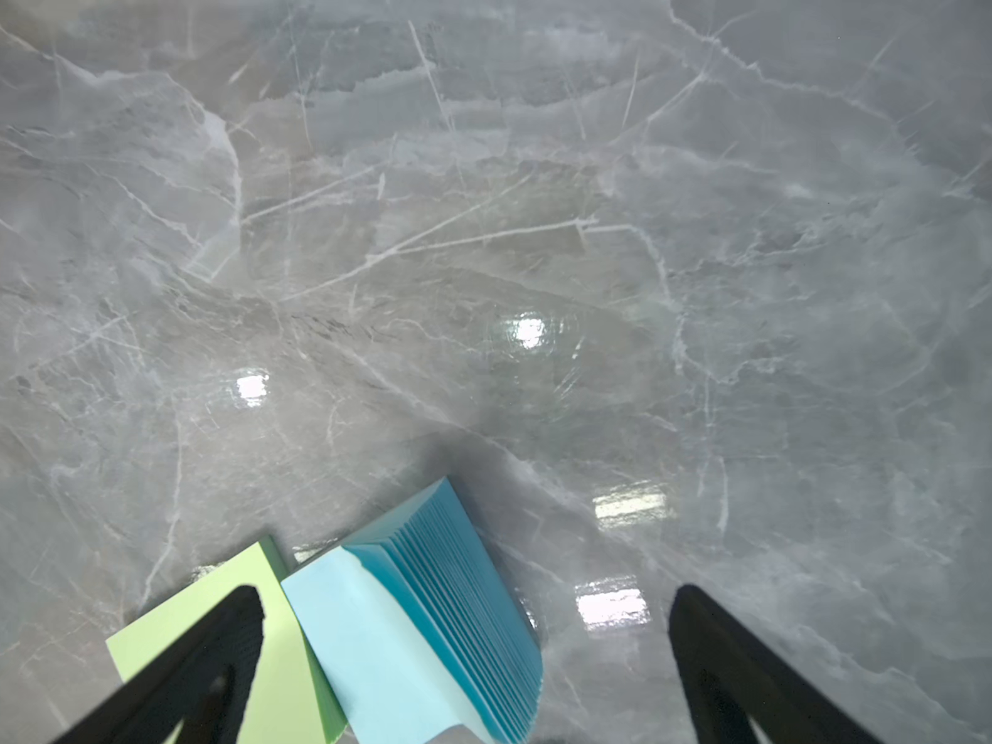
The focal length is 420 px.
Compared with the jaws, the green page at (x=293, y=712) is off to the left.
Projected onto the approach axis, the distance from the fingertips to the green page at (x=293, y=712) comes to 2.7 centimeters.
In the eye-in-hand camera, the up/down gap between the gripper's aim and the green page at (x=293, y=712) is 9.5 centimeters down.
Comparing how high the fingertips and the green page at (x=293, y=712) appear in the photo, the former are higher.
